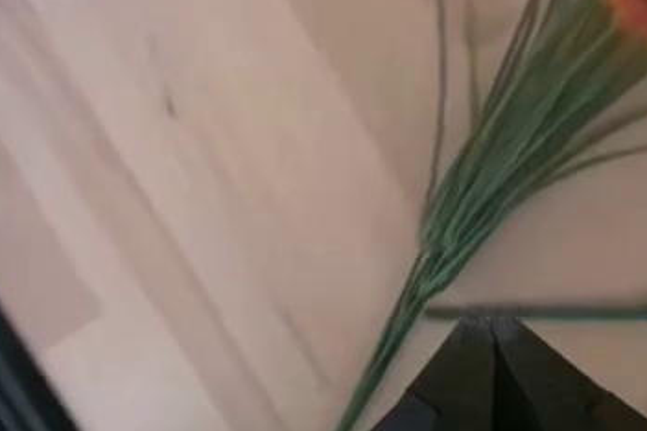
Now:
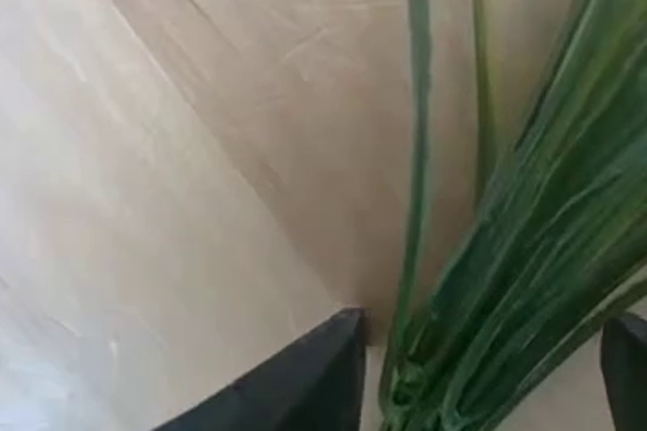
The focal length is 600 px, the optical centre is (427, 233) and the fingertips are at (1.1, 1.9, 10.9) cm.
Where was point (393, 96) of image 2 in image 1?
[429, 94]
